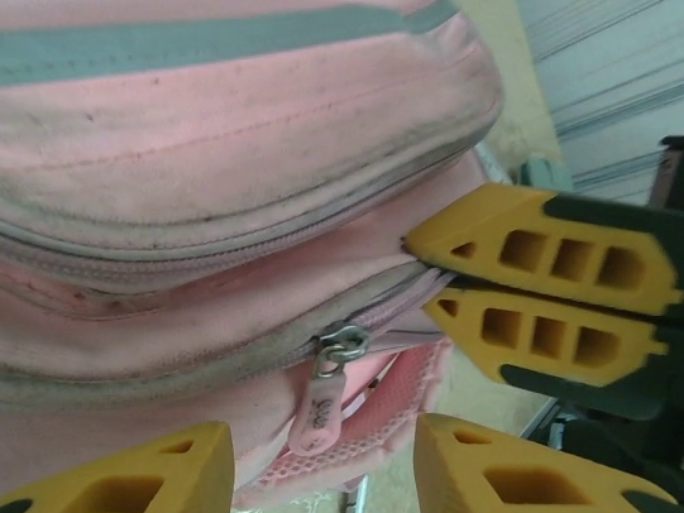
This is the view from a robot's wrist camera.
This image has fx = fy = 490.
Need to know the nearer one: the spot at pixel (x=539, y=321) or the spot at pixel (x=22, y=233).
The spot at pixel (x=22, y=233).
Need to know the nearer one: the spot at pixel (x=429, y=500) or the spot at pixel (x=366, y=125).
The spot at pixel (x=429, y=500).
Need to know the nearer one: the spot at pixel (x=551, y=469) or the spot at pixel (x=422, y=137).
The spot at pixel (x=551, y=469).
Check whether the distance from the camera to the spot at pixel (x=273, y=423) exceeds 7.4 cm.
Yes.
